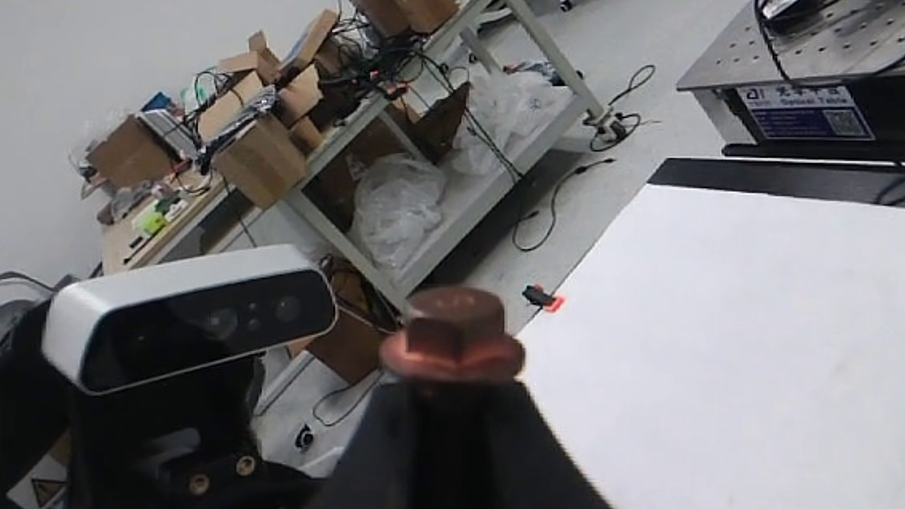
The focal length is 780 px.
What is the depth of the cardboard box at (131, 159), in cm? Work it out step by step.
Real span ≈ 32.2 cm
Edge pixels: (110, 181), (155, 136)
Apparent span = √((155 - 110)² + (181 - 136)²) = 64 px
Depth = focal length × real span / apparent span = 780 × 32.2 / 64 = 392.4 cm
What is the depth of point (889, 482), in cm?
42.8
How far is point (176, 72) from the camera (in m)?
4.460
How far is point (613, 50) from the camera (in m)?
3.575
